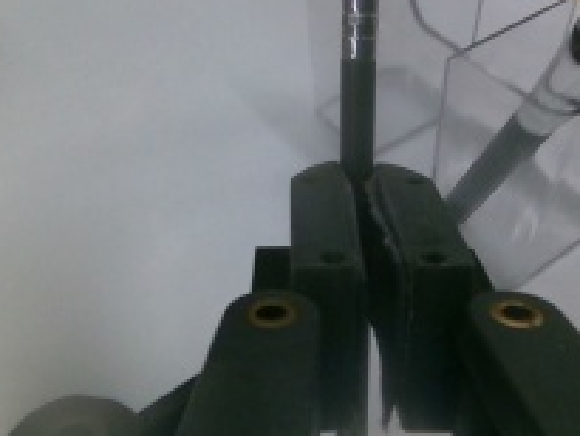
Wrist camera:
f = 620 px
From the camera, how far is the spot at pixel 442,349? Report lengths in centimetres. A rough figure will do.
8 centimetres or so.
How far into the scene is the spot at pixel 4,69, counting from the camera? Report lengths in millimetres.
Around 335 millimetres.
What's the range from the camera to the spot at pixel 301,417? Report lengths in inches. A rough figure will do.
It's 2 inches away.
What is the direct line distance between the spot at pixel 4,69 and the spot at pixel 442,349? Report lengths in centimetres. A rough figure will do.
Estimated: 33 centimetres.
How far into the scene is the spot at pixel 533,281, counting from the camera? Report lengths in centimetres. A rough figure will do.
Roughly 22 centimetres from the viewpoint.
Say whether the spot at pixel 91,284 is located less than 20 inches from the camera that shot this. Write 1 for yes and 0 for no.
1
